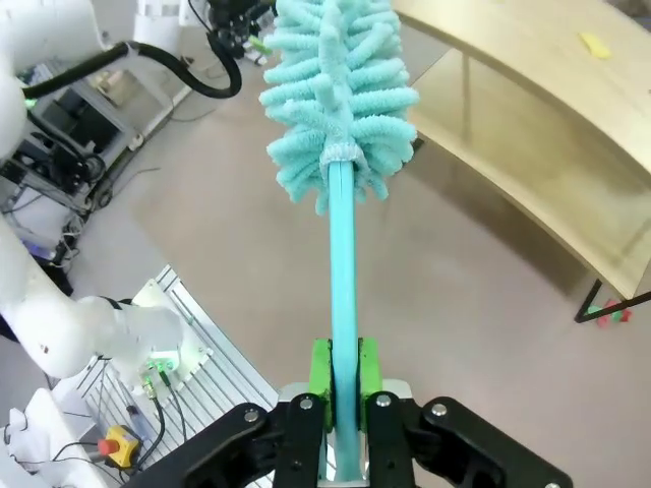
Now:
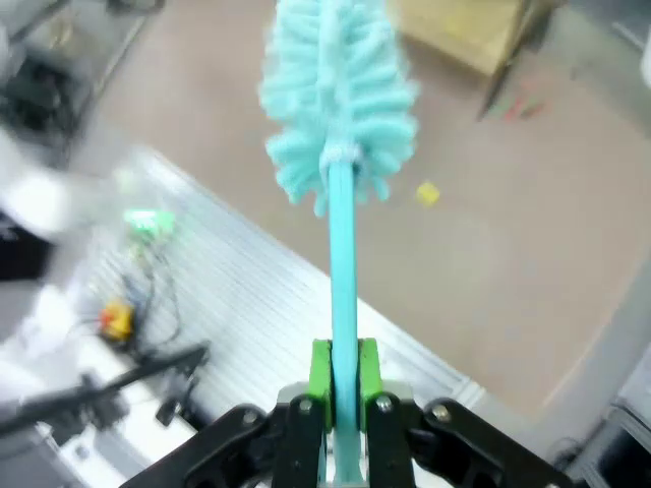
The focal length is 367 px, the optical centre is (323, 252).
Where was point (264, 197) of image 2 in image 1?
hidden
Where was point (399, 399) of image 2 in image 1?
on the gripper
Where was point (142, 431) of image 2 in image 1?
out of view
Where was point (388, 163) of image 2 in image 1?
moved
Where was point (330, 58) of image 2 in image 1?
moved
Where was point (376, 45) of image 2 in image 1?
moved
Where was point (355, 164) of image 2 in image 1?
moved
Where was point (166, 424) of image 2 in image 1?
out of view
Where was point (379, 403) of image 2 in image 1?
on the gripper
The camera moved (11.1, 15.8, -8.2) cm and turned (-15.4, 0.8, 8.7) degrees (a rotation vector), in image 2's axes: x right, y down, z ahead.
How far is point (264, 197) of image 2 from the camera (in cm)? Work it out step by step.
Match in image 1: hidden, so can't triangulate
Depth ≈ 65.7 cm
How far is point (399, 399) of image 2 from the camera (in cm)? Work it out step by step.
Match in image 1: it moves with the camera, so can't triangulate
Depth ≈ 10.8 cm
